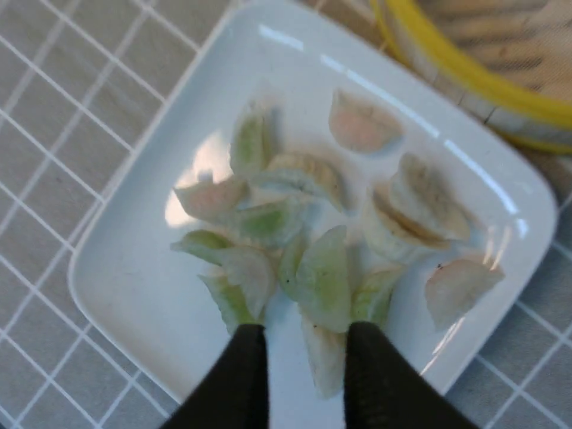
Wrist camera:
The plate at x=131, y=286 is how far from the camera? (in centimetres)
Answer "NOT_FOUND" if you can't see it.
37.2 cm
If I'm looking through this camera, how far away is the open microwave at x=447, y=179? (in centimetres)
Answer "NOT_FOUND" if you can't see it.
NOT_FOUND
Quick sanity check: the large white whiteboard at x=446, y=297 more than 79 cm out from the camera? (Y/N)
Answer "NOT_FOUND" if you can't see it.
NOT_FOUND
